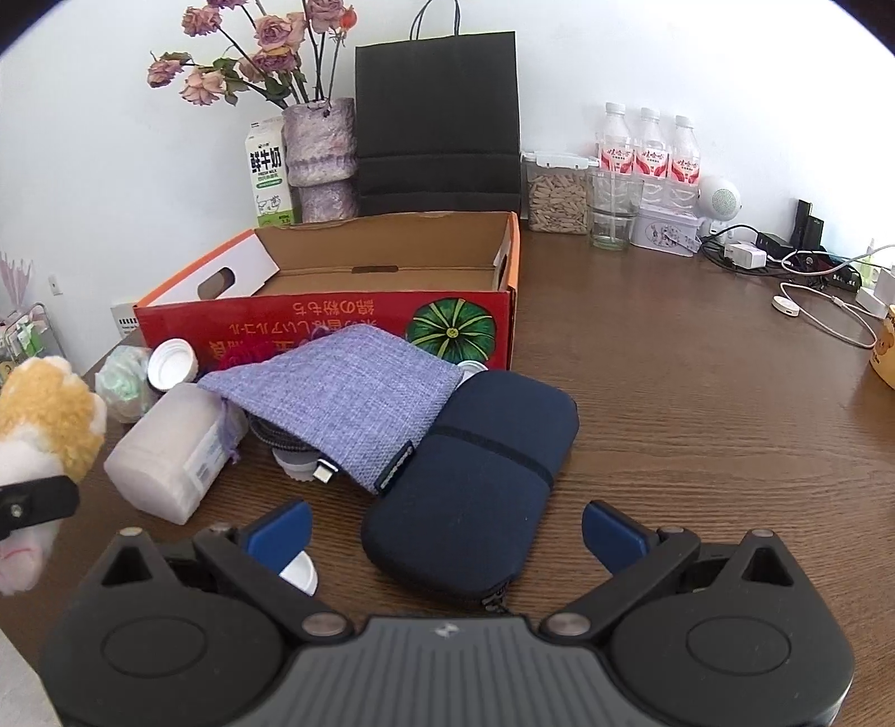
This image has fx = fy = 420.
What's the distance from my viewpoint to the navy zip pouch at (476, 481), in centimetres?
18.5 centimetres

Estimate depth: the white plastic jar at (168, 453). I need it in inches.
7.6 inches

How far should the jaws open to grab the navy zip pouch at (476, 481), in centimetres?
6.9 centimetres

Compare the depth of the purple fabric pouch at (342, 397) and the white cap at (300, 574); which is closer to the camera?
the white cap

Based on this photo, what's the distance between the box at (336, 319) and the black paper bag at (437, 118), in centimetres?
45.2 centimetres

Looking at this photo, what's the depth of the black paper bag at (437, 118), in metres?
0.519 metres

